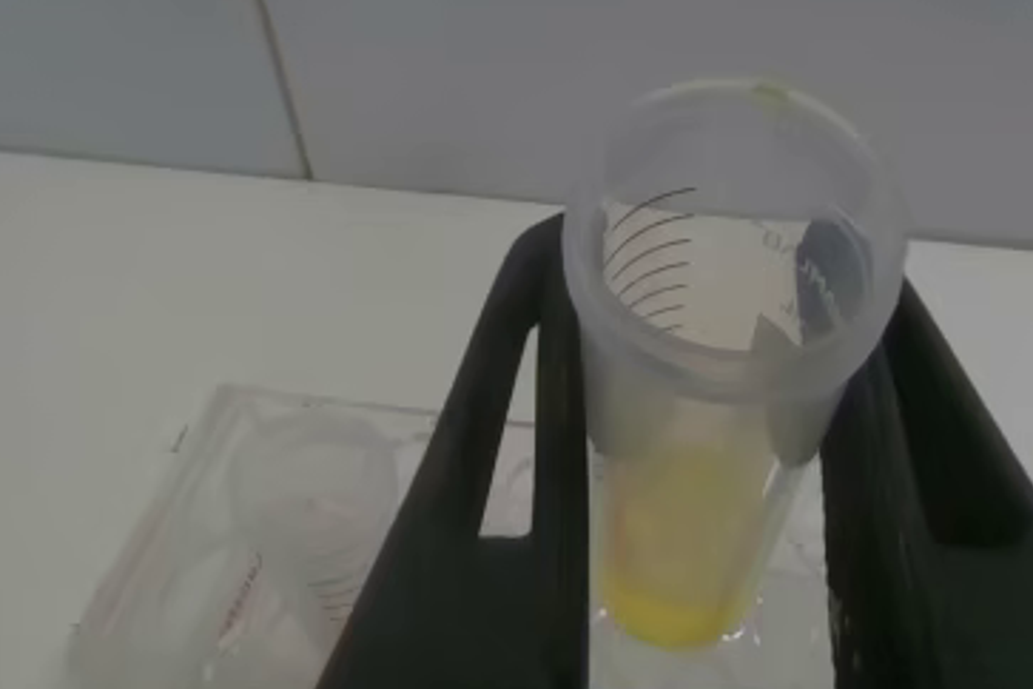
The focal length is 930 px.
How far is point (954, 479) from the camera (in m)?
0.087
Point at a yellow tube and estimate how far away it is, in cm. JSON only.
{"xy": [712, 400], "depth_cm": 9.4}
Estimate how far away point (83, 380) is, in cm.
36.5
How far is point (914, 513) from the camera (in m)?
0.082
